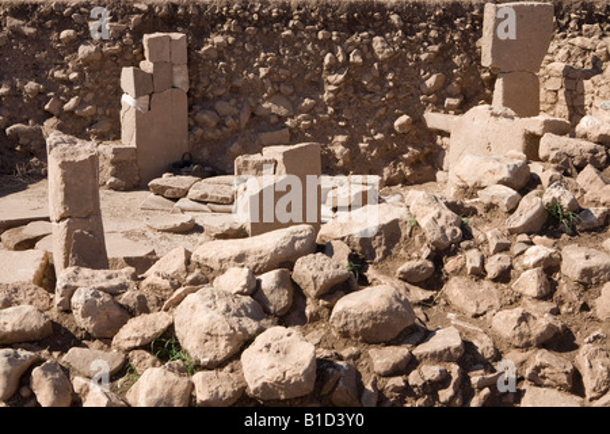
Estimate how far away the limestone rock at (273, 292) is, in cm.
469.1
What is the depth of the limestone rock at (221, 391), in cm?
400.8
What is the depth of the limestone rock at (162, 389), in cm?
396.5
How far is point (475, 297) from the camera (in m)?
4.922
